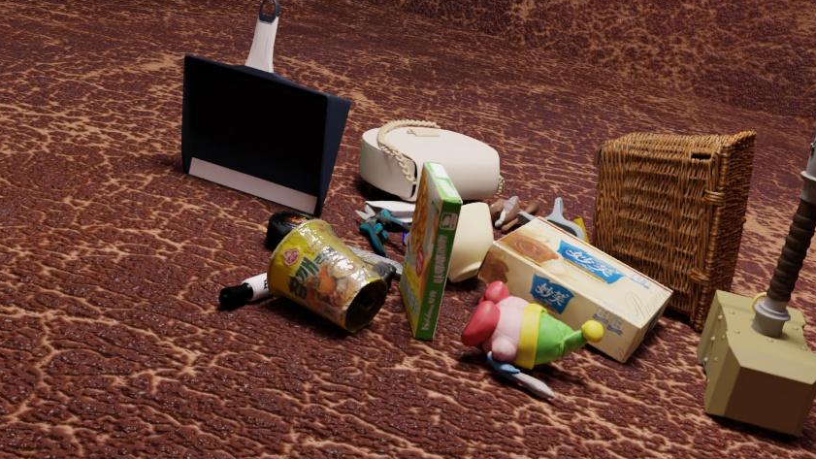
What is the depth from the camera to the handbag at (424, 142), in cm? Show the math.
Edge pixels: (358, 160), (499, 159)
Real size parallel to the image plane ≈ 22.5 cm
Size in pixels = √((499 - 358)² + (160 - 159)²) = 141 px
Focal length ≈ 890 px
Distance from the camera = focal length × real size / size in pixels = 890 × 22.5 / 141 = 142.0 cm
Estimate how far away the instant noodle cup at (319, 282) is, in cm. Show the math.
Edge pixels: (282, 238), (368, 323)
Real size parallel to the image plane ≈ 13.3 cm
Size in pixels = √((368 - 282)² + (323 - 238)²) = 121 px
Distance from the camera = focal length × real size / size in pixels = 890 × 13.3 / 121 = 97.8 cm
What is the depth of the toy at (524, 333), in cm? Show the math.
Edge pixels: (490, 283), (599, 341)
Real size parallel to the image plane ≈ 13.4 cm
Size in pixels = √((599 - 490)² + (341 - 283)²) = 123 px
Distance from the camera = focal length × real size / size in pixels = 890 × 13.4 / 123 = 97.0 cm
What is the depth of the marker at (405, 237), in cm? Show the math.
Edge pixels: (400, 239), (494, 237)
Real size parallel to the image plane ≈ 13.2 cm
Size in pixels = √((494 - 400)² + (239 - 237)²) = 94 px
Distance from the camera = focal length × real size / size in pixels = 890 × 13.2 / 94 = 125.0 cm
